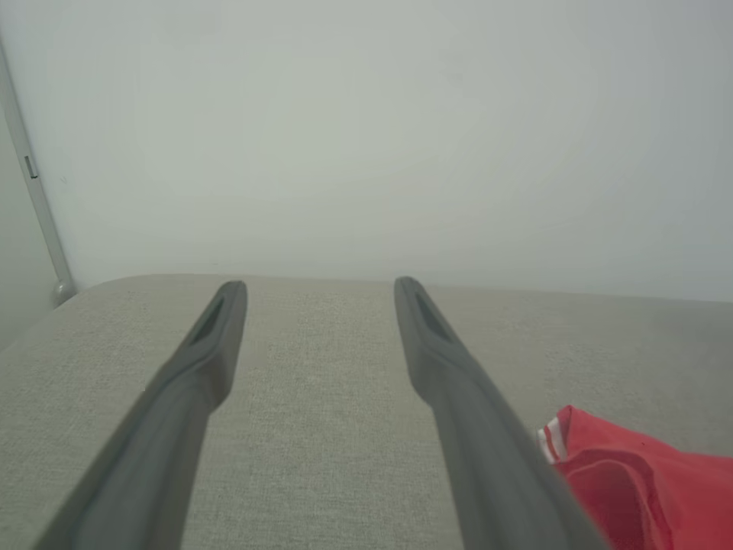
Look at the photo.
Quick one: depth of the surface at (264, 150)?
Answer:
Close to 57.1 cm.
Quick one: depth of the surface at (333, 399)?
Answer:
Close to 30.0 cm.
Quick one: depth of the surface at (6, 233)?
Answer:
Close to 52.7 cm.
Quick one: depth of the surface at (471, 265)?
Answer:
Close to 66.8 cm.
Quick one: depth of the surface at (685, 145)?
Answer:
Close to 58.3 cm.
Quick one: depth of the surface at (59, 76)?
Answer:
Close to 50.6 cm.
